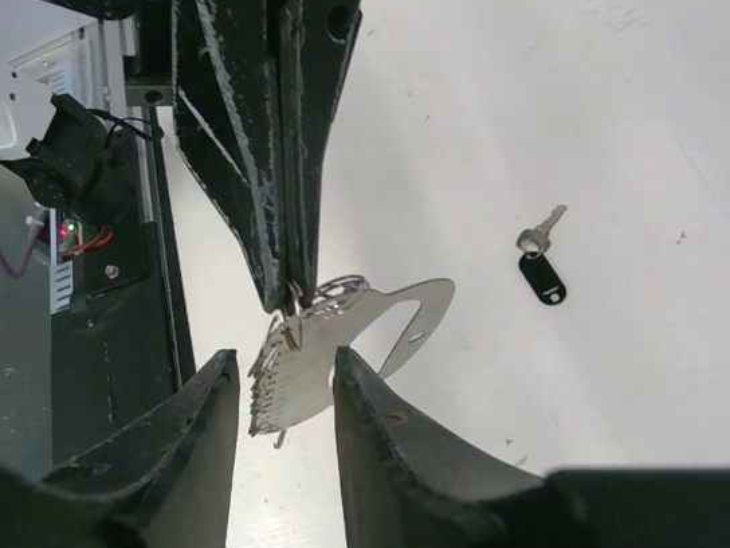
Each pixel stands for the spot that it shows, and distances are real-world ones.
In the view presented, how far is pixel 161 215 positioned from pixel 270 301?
1.487 ft

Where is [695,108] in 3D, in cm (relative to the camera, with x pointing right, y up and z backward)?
(26.8, 13.6, -51.6)

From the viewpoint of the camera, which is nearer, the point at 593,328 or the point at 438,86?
the point at 593,328

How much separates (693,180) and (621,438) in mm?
214

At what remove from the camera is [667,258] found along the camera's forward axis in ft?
1.537

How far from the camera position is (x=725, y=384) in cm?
42.5

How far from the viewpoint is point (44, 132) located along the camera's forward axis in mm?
492

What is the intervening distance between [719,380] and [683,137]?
201mm

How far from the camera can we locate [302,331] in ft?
0.585

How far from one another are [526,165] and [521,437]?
0.231 m

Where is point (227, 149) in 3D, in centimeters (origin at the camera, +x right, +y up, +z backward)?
(-4.4, 4.0, -18.2)

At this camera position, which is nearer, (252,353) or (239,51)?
(239,51)

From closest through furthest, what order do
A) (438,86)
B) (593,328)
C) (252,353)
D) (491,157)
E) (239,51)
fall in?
(239,51)
(593,328)
(252,353)
(491,157)
(438,86)

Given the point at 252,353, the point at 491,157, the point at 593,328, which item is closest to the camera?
the point at 593,328

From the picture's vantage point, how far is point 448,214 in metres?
0.519

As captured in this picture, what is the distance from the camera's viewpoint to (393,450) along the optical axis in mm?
84

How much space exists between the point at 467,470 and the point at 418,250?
437 millimetres

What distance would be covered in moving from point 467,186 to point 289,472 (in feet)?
0.944

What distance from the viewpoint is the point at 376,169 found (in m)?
0.552

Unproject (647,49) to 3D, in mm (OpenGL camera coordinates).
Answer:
(245, 197, -548)

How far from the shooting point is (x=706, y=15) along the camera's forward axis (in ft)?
1.805

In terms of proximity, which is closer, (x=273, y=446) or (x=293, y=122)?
(x=293, y=122)

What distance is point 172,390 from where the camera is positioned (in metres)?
0.501
